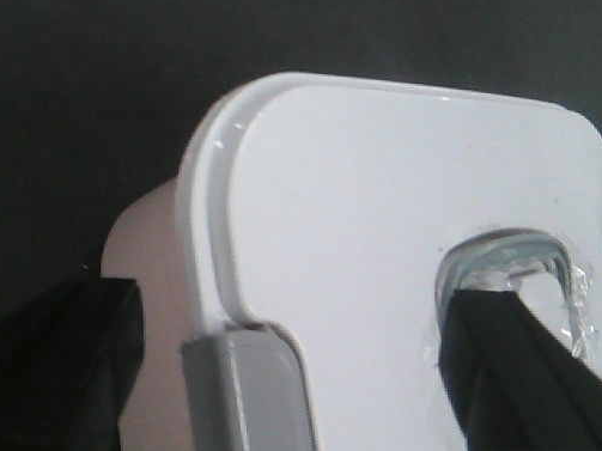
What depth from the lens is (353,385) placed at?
204 mm

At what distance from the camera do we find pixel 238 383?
17.4 centimetres

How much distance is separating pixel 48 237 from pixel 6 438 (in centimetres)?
24.6

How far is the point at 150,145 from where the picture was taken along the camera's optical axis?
0.337 meters

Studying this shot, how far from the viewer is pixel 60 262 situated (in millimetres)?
298

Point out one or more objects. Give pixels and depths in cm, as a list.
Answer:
- grey latch (251, 415): 17.5 cm
- lid (394, 212): 22.9 cm

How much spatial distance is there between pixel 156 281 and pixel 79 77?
159 millimetres

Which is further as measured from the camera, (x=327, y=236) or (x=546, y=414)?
(x=327, y=236)

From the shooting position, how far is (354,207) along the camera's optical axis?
216 millimetres

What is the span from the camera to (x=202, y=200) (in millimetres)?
185

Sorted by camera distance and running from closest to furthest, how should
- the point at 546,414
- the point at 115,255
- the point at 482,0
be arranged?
the point at 546,414
the point at 115,255
the point at 482,0

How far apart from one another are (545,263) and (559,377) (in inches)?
8.43

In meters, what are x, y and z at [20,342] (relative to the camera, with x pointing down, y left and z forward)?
(0.017, 0.041, 0.087)

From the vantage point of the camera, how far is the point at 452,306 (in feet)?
0.335

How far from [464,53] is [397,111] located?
362 millimetres

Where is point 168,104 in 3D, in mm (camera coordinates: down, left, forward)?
(-73, 80, 351)

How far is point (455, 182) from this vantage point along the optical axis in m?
0.256

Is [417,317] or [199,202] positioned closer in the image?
[199,202]
